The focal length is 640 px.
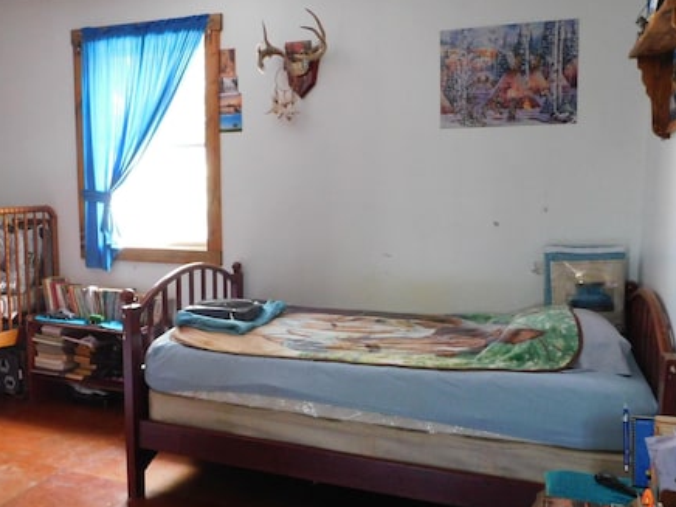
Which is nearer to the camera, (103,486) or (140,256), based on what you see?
(103,486)

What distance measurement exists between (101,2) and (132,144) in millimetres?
893

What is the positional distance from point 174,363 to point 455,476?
45.0 inches

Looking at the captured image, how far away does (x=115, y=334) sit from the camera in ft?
11.9

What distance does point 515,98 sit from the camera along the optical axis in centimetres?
314

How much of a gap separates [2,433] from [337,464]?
80.2 inches

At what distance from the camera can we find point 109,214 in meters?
3.82

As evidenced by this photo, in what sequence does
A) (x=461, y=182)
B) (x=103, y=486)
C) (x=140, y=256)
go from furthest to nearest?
(x=140, y=256) → (x=461, y=182) → (x=103, y=486)

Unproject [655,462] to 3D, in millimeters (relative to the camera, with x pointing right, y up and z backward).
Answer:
(595, -395, -1260)

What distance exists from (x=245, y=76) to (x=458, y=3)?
3.82 feet

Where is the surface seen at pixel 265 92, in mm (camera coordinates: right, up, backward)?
(-397, 880, -3516)

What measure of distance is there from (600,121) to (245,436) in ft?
6.95

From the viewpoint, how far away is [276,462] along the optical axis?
7.83ft

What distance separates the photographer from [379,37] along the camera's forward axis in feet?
10.9

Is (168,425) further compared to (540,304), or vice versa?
(540,304)

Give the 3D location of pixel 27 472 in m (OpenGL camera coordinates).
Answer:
(-1.42, -1.00, -2.84)

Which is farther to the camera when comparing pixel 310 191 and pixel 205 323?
pixel 310 191

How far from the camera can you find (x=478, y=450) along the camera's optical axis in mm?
2165

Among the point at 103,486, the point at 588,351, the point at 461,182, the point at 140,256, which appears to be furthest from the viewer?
the point at 140,256

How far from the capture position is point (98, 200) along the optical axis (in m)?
3.84

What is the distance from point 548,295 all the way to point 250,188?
1647 mm

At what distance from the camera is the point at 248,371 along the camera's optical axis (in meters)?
2.43

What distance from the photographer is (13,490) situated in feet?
8.71
